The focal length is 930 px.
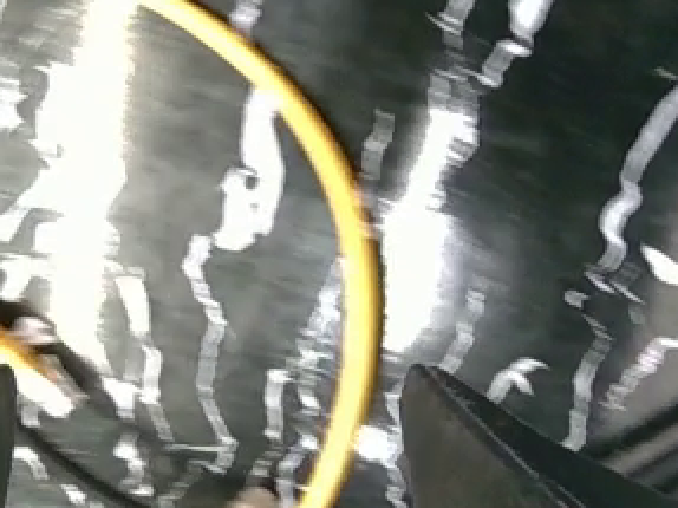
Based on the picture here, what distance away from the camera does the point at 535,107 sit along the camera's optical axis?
227mm

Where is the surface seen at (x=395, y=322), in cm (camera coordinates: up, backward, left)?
(-1.8, -25.1, -1.5)

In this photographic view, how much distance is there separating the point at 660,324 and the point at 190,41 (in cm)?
13.8

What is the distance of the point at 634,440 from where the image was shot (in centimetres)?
24.6

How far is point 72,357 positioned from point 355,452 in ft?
0.299

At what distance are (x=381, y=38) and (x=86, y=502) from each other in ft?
0.574

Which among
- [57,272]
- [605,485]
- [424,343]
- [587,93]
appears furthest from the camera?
[57,272]

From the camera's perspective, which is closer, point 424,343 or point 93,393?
point 424,343

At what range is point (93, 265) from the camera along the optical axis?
26.8 centimetres

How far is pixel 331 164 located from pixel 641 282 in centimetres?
8.0

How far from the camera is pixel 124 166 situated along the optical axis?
10.08 inches

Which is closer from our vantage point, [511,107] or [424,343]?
[511,107]

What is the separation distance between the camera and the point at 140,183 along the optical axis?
256mm

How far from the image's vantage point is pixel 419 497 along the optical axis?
5.43 inches

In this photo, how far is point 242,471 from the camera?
276mm

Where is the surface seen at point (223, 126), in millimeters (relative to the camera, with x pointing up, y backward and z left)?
(34, -246, 31)

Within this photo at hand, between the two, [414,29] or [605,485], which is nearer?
[605,485]

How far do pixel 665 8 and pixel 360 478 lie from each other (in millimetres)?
145

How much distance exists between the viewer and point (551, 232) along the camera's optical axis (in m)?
0.235

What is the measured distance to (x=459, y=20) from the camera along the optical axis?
0.225 meters

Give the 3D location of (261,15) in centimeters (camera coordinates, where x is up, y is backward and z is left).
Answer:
(6.1, -23.5, 2.0)

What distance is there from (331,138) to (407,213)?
0.090 feet

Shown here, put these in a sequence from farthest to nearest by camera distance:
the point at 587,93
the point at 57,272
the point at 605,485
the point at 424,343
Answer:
the point at 57,272, the point at 424,343, the point at 587,93, the point at 605,485
